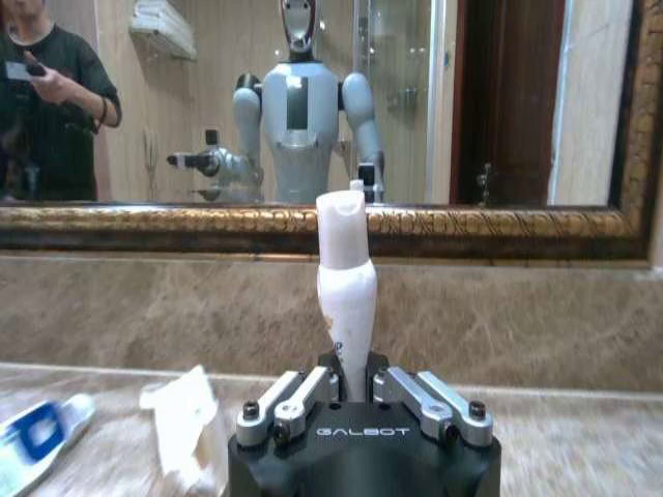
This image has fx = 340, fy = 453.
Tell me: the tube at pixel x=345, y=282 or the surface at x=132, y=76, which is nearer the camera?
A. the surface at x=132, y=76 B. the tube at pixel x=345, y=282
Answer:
B.
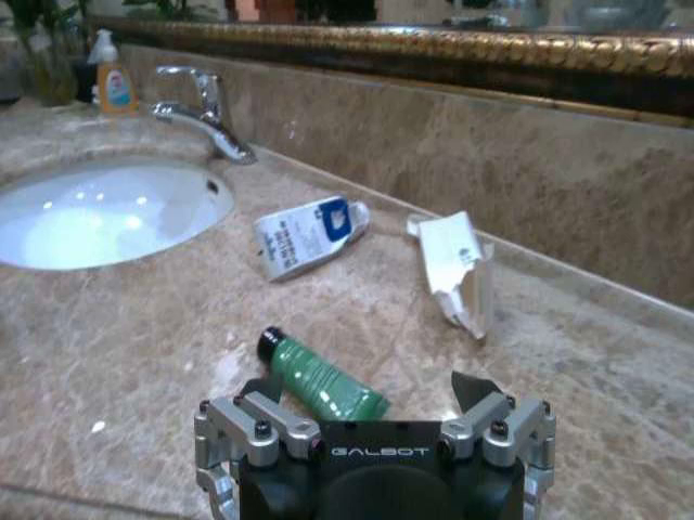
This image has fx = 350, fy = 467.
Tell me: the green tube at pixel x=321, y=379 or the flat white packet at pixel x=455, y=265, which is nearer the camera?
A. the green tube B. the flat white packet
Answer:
A.
